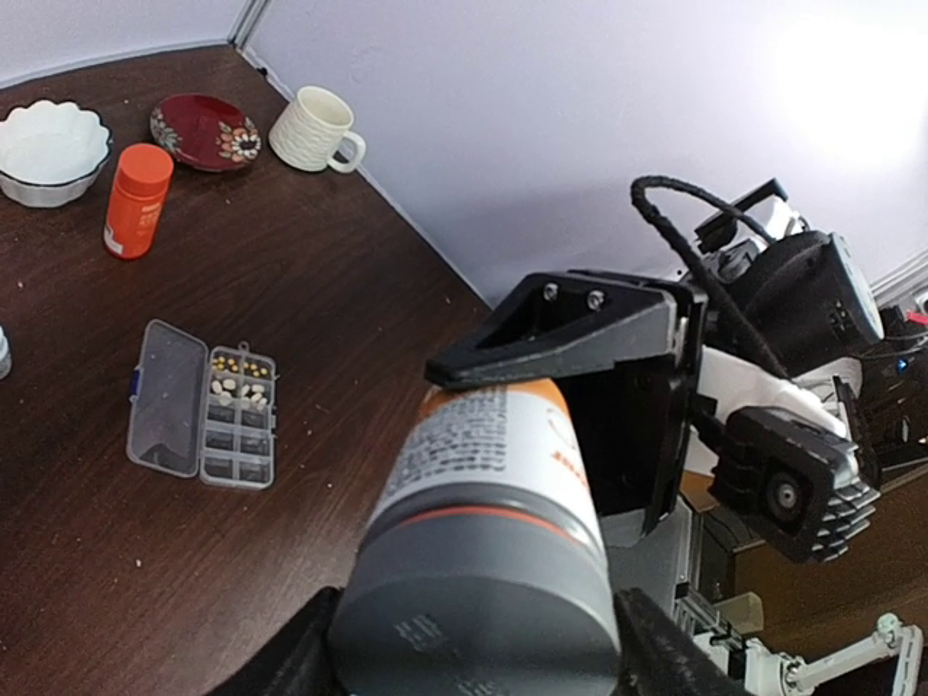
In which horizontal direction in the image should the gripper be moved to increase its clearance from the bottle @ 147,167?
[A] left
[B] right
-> B
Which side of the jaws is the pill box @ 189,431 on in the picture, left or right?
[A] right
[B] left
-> B
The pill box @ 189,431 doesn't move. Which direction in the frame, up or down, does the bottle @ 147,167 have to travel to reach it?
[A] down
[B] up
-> A
